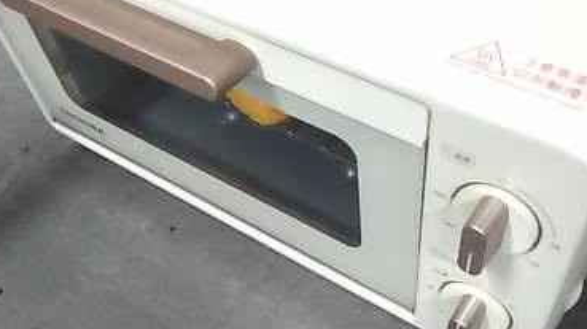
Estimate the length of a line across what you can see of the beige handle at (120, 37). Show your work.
True size ≈ 2.4 cm
Opposite edges: (113, 55), (134, 7)
Size in pixels = √((134 − 113)² + (55 − 7)²) = 52 px
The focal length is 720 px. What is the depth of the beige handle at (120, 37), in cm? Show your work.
Depth = focal length × true size ÷ size in pixels = 720 × 2.4 ÷ 52 = 33.2 cm
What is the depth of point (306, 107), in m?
0.299
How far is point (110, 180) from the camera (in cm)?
51.4
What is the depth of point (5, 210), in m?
0.510
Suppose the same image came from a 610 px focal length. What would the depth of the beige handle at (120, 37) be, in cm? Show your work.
Depth = focal length × true size ÷ size in pixels = 610 × 2.4 ÷ 52 = 28.2 cm
